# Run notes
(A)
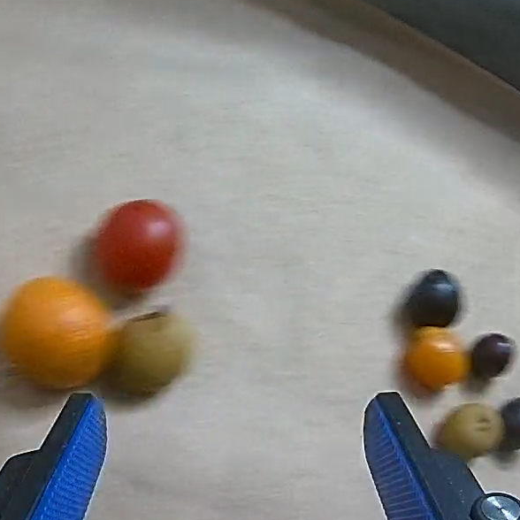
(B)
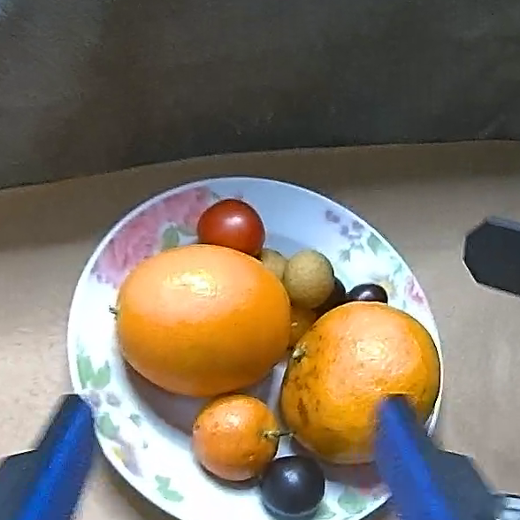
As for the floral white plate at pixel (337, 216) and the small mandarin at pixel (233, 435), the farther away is the floral white plate.
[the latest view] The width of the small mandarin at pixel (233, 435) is 3.6 centimeters.
